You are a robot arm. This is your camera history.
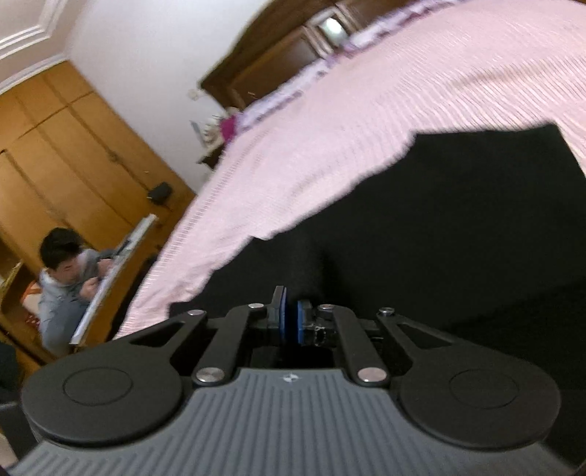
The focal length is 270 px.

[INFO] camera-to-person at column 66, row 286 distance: 93 centimetres
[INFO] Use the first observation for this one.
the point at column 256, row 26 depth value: 158 centimetres
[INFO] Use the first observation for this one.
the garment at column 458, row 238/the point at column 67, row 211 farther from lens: The point at column 67, row 211
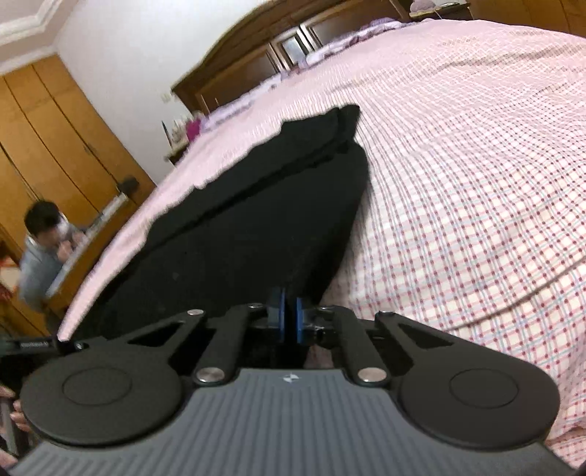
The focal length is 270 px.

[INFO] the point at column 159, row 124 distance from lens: 242 centimetres
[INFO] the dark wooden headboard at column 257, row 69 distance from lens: 193 centimetres
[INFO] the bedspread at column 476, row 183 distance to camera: 17 centimetres
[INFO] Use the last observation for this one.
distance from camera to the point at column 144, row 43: 185 centimetres
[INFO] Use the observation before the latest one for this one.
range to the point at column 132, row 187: 221 centimetres
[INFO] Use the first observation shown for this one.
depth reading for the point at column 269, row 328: 10 centimetres
